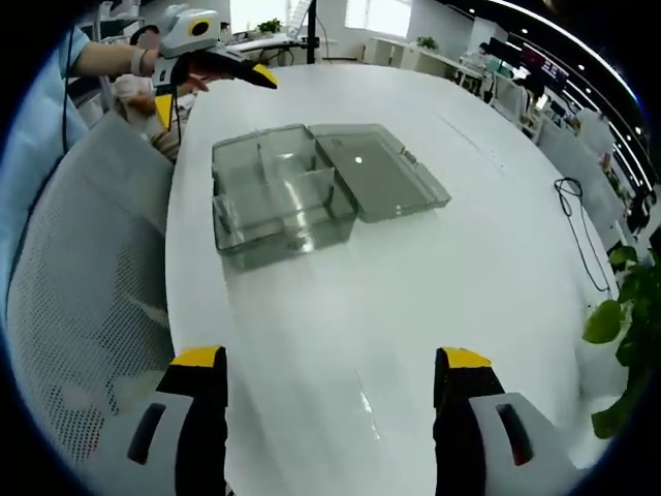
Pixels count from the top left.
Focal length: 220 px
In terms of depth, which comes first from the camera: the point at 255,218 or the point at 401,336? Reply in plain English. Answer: Looks like the point at 401,336.
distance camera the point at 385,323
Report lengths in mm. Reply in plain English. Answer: The depth is 173 mm.
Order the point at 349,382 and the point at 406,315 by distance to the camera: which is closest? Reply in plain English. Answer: The point at 349,382.
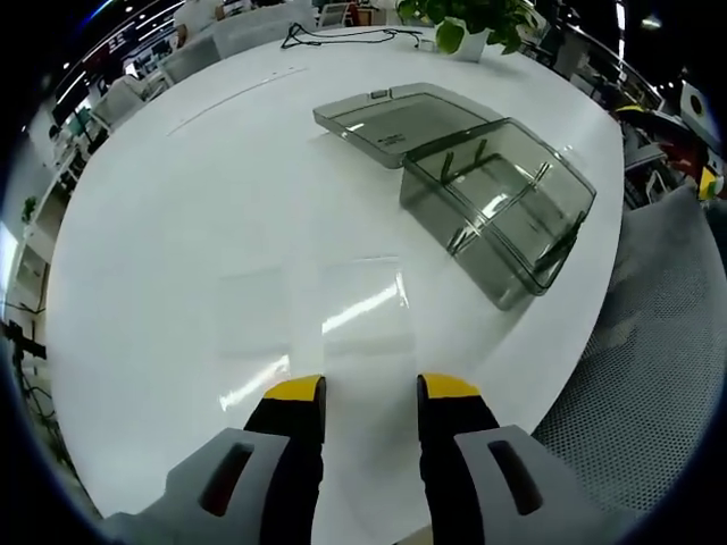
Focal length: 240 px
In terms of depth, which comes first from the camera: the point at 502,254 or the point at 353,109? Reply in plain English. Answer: Looks like the point at 502,254.
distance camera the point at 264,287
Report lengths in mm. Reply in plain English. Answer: The depth is 144 mm.
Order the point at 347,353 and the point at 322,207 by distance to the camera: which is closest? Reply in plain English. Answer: The point at 347,353.
